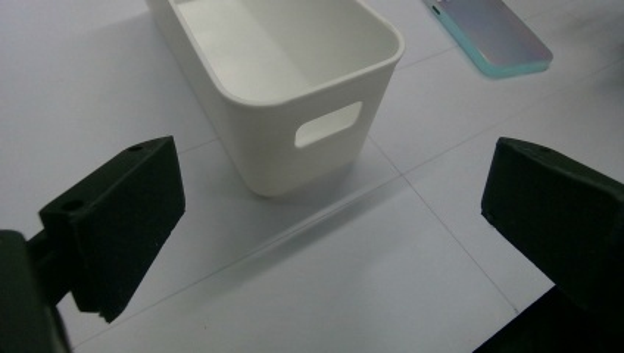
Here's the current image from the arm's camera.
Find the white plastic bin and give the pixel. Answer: x=295, y=75
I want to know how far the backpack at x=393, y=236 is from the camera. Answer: Not in view.
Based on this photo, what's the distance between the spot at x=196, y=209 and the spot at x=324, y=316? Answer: 10.4 centimetres.
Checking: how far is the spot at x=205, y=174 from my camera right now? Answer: 22.2 centimetres.
